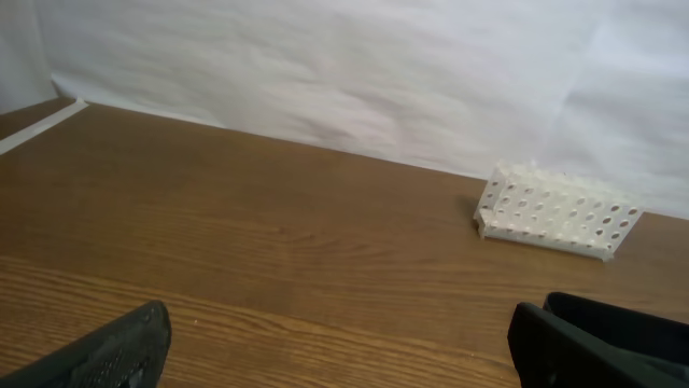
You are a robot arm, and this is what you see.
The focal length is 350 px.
Question: Please report the left/right offset of the white perforated rack at pixel <546, 209> from the gripper.
Answer: Right: 9.9 in.

Question: Compute the distance along the gripper's forward axis from the finger tips to the white perforated rack at pixel <546, 209>.
Answer: 13.5 in.

